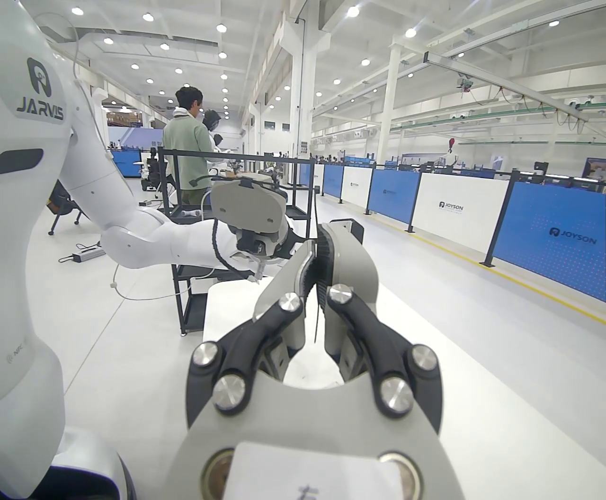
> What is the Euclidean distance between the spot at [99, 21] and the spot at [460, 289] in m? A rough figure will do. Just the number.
7.2
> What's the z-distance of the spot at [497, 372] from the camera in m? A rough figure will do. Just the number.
1.3
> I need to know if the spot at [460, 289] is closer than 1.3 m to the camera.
no
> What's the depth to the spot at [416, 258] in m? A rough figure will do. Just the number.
3.0
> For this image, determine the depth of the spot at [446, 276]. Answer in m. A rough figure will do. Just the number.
2.5
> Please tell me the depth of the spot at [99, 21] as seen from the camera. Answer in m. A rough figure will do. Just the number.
3.5
